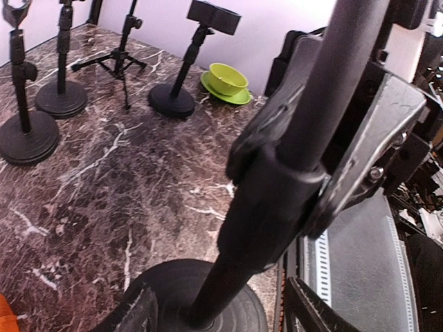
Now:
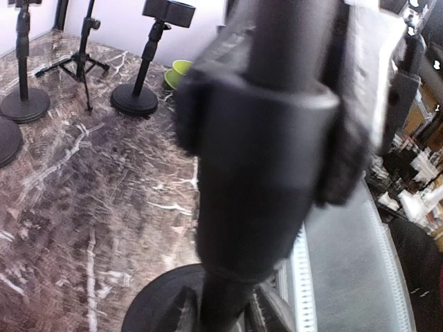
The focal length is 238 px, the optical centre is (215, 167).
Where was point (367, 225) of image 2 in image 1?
[386, 240]
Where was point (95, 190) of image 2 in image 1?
[133, 190]
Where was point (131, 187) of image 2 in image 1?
[168, 189]
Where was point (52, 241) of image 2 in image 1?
[87, 238]
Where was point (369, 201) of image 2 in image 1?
[388, 217]
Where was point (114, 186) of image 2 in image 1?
[151, 187]
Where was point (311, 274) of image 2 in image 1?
[330, 282]
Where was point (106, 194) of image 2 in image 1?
[144, 195]
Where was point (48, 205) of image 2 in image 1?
[85, 202]
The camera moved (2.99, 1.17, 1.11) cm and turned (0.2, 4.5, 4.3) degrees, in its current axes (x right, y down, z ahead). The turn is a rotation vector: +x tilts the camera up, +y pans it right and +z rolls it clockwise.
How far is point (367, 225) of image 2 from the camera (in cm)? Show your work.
Same point in image 1: (386, 240)
Lens distortion: too large to triangulate
Depth ~ 57.6 cm
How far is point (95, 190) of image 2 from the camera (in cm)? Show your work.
Same point in image 1: (133, 190)
Lens distortion: too large to triangulate
Depth ~ 32.2 cm
